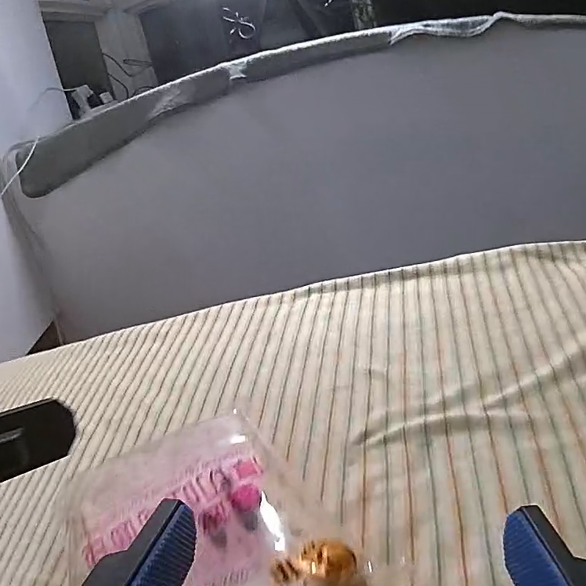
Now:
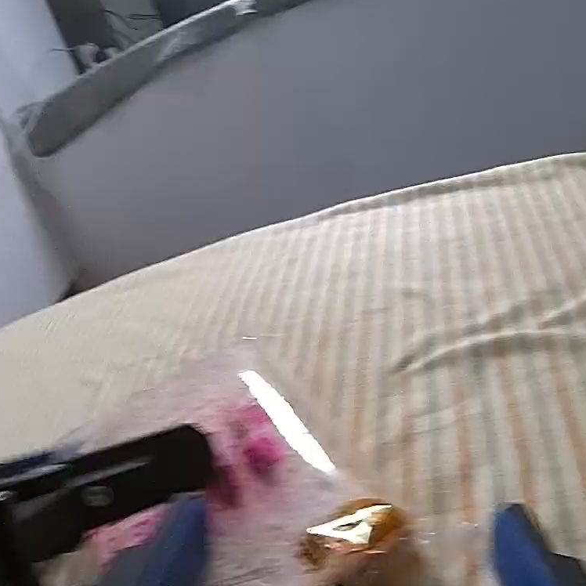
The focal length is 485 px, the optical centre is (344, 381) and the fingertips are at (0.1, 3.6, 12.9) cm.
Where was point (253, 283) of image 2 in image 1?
[232, 354]
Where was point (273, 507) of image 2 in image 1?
[250, 545]
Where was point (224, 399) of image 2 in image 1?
[212, 460]
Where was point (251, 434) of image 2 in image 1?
[231, 486]
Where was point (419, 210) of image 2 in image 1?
[385, 294]
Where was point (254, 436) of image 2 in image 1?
[233, 488]
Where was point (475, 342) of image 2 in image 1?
[426, 421]
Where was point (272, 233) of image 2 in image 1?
[250, 307]
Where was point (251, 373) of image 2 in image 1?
[235, 440]
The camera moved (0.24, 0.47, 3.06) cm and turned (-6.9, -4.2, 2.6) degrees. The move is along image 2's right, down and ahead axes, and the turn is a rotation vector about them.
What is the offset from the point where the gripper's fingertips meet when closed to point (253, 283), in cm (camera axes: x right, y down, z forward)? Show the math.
Same point in image 1: (232, 354)
Lens distortion: too large to triangulate
Estimated depth ≈ 25.4 cm
Right of the camera ≈ -4.9 cm
Down from the camera ≈ -5.3 cm
Offset = (right, down, depth) − fingertips = (-4.9, -5.3, 25.4) − (0.1, 3.6, 12.9) = (-5.0, -8.9, 12.5) cm
Would closing now pinch that exact spot? no
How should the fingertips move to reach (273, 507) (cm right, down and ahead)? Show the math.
Same point in image 1: (250, 545)
Lens distortion: too large to triangulate
Estimated depth ≈ 11.1 cm
Right of the camera = (x − centre x) × depth / focal length = (273 − 344) × 11.1 / 485 = -1.6 cm
Down from the camera = (y − centre y) × depth / focal length = (507 − 381) × 11.1 / 485 = 2.9 cm
Offset = (right, down, depth) − fingertips = (-1.6, 2.9, 11.1) − (0.1, 3.6, 12.9) = (-1.7, -0.7, -1.8) cm
Would closing now pinch that exact spot? maybe
